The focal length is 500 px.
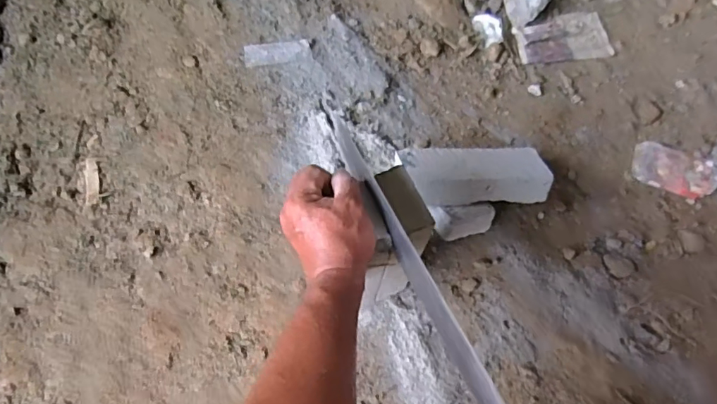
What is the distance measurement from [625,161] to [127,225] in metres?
0.738

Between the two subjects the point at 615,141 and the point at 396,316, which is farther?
the point at 615,141

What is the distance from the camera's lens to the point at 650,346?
0.653 m

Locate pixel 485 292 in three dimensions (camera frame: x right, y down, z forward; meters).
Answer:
(0.168, 0.120, 0.665)

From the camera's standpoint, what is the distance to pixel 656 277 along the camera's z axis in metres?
0.685

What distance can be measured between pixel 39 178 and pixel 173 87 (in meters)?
0.250

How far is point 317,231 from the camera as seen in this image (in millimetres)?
442

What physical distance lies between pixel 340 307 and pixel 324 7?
0.608m

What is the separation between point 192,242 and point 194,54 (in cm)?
31.4

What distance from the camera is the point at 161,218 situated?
2.369 ft

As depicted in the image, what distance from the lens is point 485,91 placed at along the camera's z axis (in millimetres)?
793

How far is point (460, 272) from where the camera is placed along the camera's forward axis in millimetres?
672

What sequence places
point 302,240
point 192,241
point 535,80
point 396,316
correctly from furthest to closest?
point 535,80, point 192,241, point 396,316, point 302,240

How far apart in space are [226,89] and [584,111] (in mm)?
559

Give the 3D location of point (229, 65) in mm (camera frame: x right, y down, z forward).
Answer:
(-205, -216, 801)

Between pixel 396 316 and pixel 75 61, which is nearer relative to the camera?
pixel 396 316

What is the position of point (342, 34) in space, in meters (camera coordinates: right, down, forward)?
(-0.027, -0.275, 0.826)

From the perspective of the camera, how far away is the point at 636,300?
0.675 metres

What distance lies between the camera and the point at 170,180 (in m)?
0.741

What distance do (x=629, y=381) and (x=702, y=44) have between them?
0.568 metres

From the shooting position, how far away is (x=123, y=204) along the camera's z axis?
0.740m

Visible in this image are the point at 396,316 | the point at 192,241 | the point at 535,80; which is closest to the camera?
the point at 396,316

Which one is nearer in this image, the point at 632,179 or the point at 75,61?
the point at 632,179
